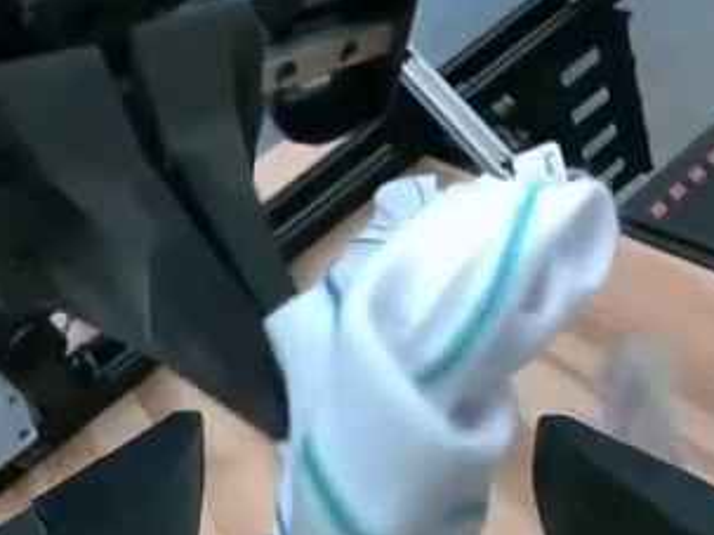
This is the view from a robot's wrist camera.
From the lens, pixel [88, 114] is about 0.14 metres away.
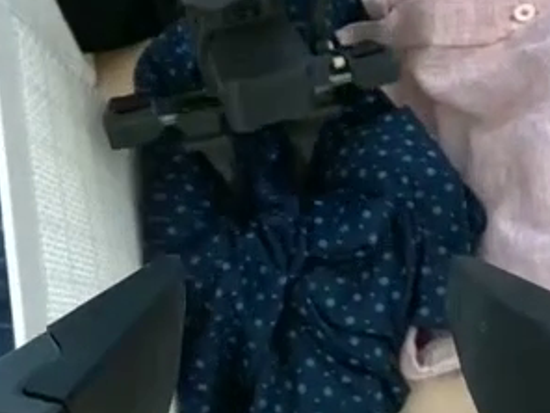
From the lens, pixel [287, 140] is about 0.39 metres away.
